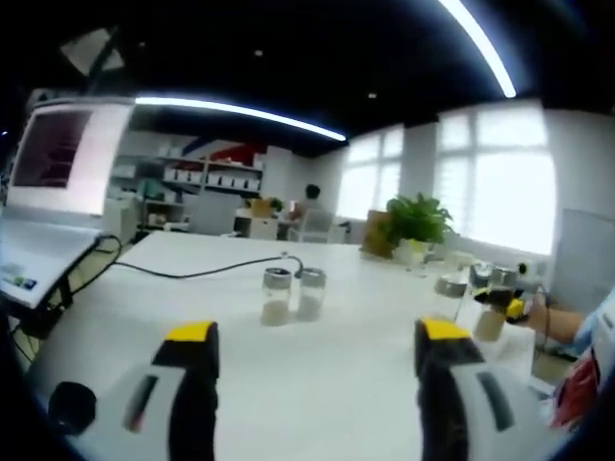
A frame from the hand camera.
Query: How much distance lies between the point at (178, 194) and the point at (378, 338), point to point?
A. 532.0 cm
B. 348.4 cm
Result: A.
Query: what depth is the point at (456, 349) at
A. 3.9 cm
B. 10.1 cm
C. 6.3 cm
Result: C.
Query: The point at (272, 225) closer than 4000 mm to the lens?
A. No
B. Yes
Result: B.
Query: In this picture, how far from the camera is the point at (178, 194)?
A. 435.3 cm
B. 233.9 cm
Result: A.
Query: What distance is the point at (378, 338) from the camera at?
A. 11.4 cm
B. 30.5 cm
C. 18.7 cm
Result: B.
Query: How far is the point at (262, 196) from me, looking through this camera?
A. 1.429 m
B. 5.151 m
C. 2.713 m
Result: B.
